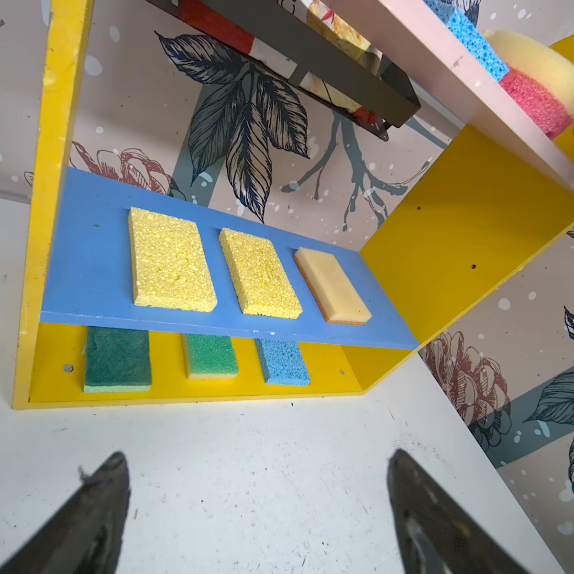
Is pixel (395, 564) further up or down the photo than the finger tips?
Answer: Down
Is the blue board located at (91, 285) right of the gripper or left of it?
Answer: Left
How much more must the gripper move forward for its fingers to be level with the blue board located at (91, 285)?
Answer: Approximately 18.3 centimeters
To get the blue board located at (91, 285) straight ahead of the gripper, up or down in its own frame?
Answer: Down
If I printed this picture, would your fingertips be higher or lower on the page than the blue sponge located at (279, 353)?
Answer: Lower
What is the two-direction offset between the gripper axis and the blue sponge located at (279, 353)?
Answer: Right by 3.6 centimeters, down by 23.6 centimeters
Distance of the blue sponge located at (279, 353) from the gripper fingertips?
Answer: Approximately 41.6 centimeters
